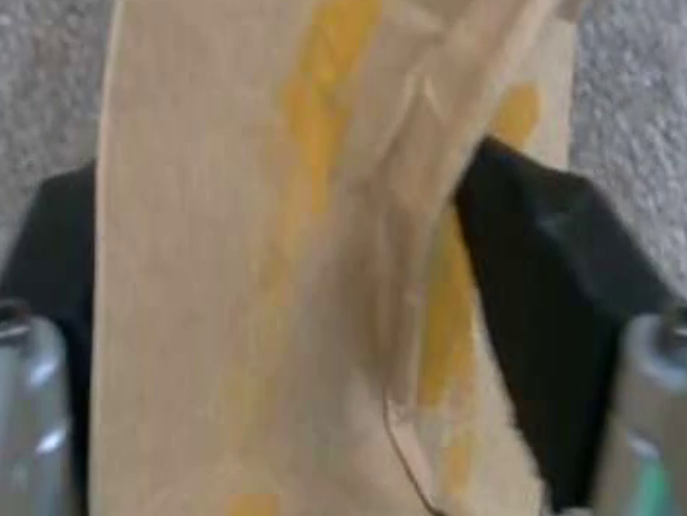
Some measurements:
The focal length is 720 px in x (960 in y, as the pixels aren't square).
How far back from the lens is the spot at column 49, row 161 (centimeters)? Approx. 13.8 cm.
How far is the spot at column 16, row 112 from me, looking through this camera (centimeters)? Approx. 13.7 cm.
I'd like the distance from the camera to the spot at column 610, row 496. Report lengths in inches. Approx. 3.8 in.
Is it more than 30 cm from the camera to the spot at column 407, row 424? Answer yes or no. No.
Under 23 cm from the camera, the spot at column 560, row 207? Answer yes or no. Yes.
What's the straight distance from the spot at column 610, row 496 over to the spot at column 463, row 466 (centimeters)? Approx. 6.5 cm.
